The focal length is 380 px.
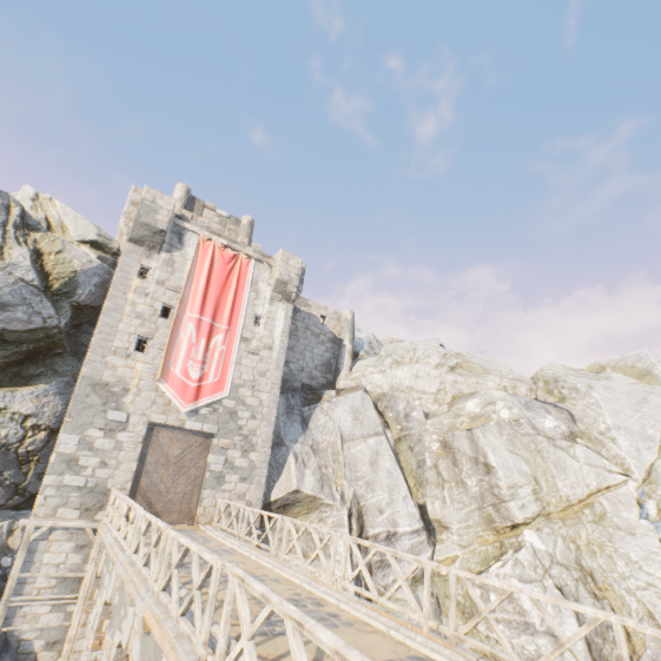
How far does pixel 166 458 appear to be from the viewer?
1616cm

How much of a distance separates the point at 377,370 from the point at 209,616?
71.8 feet

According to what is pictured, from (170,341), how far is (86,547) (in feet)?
28.4

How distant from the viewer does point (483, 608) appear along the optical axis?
6105 millimetres

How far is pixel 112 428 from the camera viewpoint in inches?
595

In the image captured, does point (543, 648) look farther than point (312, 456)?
No

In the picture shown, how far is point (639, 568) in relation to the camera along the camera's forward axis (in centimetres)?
1521

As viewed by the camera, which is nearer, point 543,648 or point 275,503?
point 543,648

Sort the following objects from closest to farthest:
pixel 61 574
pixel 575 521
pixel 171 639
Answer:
pixel 171 639, pixel 61 574, pixel 575 521

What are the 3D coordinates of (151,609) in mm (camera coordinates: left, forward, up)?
(3175, 6414, -4959)

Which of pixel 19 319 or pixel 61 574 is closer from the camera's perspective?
pixel 61 574

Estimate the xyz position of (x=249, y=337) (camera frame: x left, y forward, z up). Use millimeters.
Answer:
(4313, 19796, -422)

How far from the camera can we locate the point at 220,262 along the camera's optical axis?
1967 centimetres

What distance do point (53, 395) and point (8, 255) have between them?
6.03m

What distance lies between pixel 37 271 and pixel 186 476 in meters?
11.1

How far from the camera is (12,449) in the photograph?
46.4 ft

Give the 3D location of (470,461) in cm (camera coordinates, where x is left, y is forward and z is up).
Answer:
(-761, 2052, -717)

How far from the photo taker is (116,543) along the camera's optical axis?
34.2 ft

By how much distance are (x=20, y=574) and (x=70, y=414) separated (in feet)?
18.0

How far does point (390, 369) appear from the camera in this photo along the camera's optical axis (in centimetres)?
2621

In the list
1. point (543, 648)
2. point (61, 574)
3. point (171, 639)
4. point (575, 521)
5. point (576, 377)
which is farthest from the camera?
point (576, 377)

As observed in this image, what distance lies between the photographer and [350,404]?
76.9 ft

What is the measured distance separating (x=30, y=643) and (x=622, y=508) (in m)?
23.7
